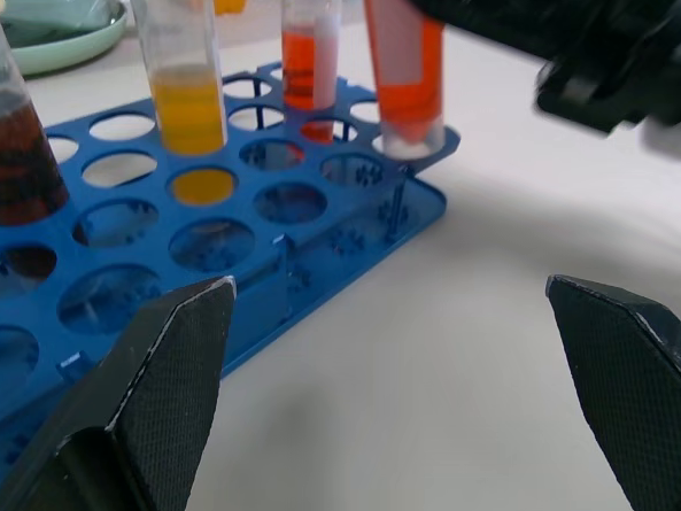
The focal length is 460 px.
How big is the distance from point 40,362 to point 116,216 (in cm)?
7.1

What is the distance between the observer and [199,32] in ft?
0.555

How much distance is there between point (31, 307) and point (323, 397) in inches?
3.77

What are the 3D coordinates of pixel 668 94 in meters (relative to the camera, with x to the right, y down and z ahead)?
(0.098, -0.048, 0.132)

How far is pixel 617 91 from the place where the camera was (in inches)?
5.37

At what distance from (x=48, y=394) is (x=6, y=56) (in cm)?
9.9

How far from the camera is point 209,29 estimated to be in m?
0.172

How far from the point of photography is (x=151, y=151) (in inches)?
7.90

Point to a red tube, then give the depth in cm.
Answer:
(309, 56), 22.5 cm

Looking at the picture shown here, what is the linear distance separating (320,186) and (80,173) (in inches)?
3.83

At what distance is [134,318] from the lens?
0.246ft

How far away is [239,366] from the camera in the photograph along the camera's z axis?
0.171 meters

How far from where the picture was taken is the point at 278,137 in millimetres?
216

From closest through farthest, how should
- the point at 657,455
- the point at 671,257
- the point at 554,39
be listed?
1. the point at 657,455
2. the point at 554,39
3. the point at 671,257

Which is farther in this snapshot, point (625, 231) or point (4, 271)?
point (625, 231)

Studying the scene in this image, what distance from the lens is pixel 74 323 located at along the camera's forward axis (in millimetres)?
138

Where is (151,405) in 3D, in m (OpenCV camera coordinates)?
(-0.026, 0.021, 0.064)

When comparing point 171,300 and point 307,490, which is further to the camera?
point 307,490
